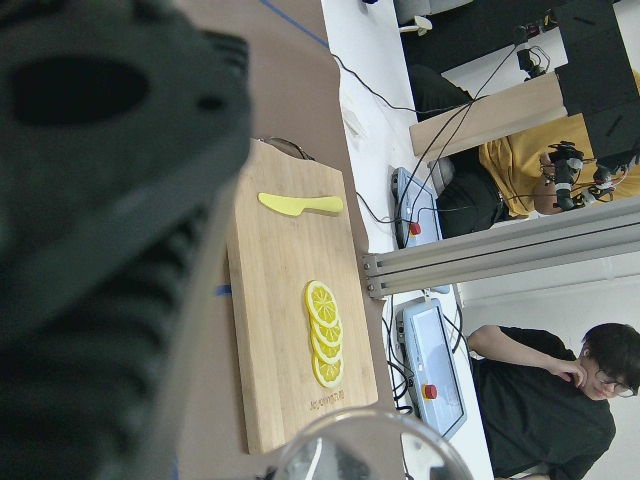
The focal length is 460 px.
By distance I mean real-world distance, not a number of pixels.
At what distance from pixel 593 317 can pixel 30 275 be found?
100.02 inches

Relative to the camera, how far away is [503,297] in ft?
7.95

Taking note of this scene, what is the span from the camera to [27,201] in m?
0.07

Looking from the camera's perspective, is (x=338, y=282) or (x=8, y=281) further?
(x=338, y=282)

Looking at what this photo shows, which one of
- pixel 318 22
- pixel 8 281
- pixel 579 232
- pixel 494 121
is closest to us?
pixel 8 281

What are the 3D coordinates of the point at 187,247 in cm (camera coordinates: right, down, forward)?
(-2.5, 0.2, 8.5)

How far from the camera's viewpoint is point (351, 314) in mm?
617

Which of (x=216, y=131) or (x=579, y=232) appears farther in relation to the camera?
(x=579, y=232)

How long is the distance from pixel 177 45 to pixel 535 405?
1.78 m

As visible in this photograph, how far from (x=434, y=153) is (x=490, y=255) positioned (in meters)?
0.79

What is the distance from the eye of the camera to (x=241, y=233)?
18.78 inches

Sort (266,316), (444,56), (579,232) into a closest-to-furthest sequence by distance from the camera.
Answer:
(266,316)
(579,232)
(444,56)

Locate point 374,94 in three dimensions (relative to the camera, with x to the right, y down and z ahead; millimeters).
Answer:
(137, -369, 1185)

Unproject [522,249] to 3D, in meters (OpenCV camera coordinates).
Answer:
(0.252, 0.014, 0.579)

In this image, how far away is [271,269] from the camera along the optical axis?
50.2 centimetres

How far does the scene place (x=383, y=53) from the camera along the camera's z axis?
1.31m

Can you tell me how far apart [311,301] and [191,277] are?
0.46 m

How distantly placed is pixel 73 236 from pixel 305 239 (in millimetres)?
494

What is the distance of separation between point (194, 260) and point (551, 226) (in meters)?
0.57

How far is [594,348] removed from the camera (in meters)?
1.55

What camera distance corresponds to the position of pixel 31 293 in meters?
0.07

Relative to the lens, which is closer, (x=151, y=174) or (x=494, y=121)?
(x=151, y=174)

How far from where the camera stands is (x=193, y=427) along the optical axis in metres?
0.40
